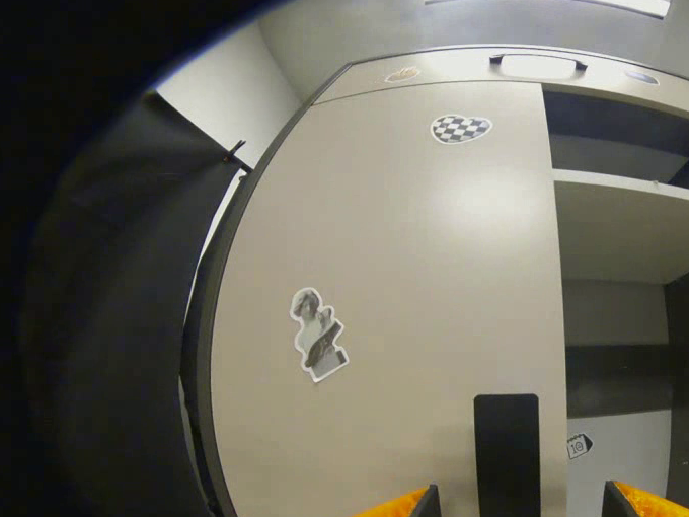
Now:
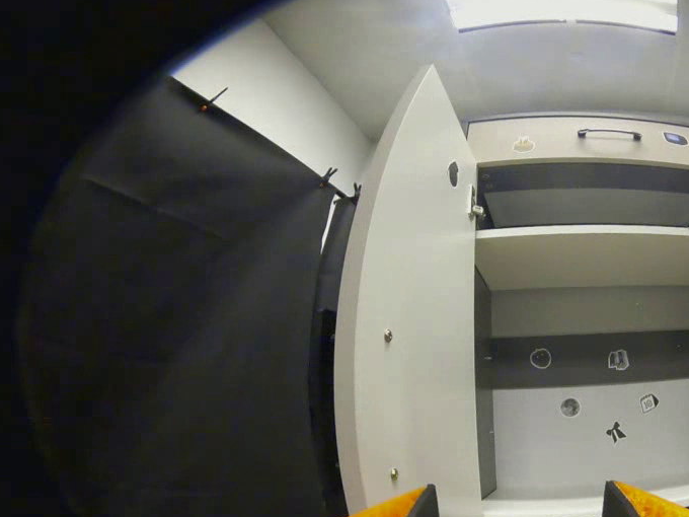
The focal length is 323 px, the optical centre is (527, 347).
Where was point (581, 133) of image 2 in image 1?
[496, 57]
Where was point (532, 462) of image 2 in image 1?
hidden
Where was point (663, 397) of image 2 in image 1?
[598, 439]
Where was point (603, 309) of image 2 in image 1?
hidden
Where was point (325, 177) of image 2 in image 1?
[231, 151]
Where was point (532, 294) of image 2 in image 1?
hidden
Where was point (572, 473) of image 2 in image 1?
out of view
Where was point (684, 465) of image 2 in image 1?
out of view
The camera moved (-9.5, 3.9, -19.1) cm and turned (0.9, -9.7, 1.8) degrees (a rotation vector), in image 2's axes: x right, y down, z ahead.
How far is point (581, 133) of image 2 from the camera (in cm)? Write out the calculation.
In image 1: (496, 57)
Lens distortion: too large to triangulate
Depth by eye ≈ 40.6 cm
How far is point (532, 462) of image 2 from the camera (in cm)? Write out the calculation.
In image 1: hidden, so can't triangulate
Depth by eye ≈ 62.2 cm
